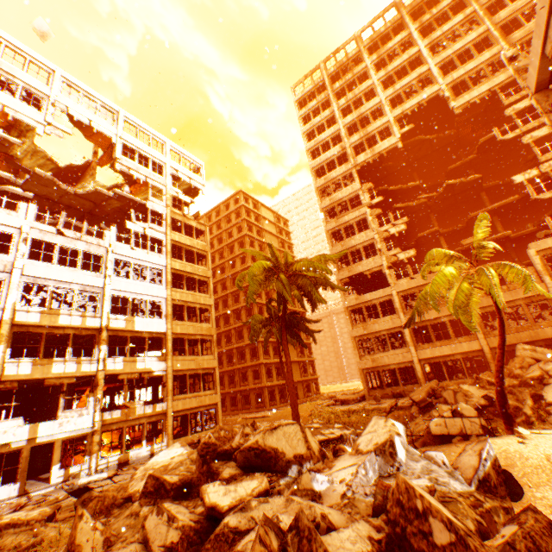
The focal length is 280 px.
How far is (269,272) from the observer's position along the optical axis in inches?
728

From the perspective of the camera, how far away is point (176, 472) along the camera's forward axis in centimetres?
745

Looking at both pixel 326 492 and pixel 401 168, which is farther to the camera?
pixel 401 168

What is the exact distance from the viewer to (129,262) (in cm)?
2244

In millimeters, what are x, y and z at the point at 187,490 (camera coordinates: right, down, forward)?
(-2046, 4960, 6387)

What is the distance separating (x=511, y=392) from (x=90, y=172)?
1488 inches

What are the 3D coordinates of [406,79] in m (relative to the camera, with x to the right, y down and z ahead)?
(13.84, -20.78, 29.23)

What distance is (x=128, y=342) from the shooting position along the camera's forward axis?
2020 cm

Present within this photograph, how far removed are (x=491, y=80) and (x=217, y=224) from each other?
138 feet

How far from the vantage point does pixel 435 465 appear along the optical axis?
5391mm

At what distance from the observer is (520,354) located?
18.2 m

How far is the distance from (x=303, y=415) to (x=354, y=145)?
29.4 meters

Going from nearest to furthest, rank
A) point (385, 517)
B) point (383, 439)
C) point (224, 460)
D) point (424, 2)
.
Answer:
point (385, 517) < point (383, 439) < point (224, 460) < point (424, 2)

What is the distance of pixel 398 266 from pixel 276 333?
2390cm

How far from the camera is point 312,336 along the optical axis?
63.1 ft

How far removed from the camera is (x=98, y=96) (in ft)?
82.8

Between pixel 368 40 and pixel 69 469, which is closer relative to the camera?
pixel 69 469

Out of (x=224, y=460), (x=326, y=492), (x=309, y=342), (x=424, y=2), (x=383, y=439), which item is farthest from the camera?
(x=309, y=342)

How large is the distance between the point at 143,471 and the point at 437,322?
2296cm

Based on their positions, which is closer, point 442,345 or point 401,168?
point 442,345

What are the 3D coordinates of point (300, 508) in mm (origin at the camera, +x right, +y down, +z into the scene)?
(198, 1869, 2219)

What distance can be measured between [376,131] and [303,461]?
108ft

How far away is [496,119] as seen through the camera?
28.0 meters
